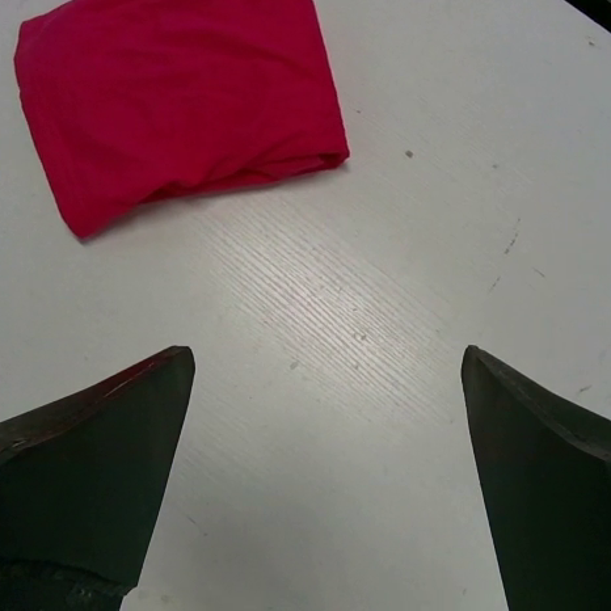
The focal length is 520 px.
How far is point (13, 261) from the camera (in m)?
0.383
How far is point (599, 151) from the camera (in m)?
0.442
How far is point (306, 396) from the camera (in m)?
0.382
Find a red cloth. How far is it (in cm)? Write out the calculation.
Position in the image: (165, 89)
Edges: (31, 127), (322, 46)
Span in the image = sqrt((322 - 31)^2 + (127 - 46)^2) = 302 px
Actual span ≈ 22.8 cm
Distance from the camera = focal length * actual span / span in the image = 520 * 22.8 / 302 = 39.3 cm
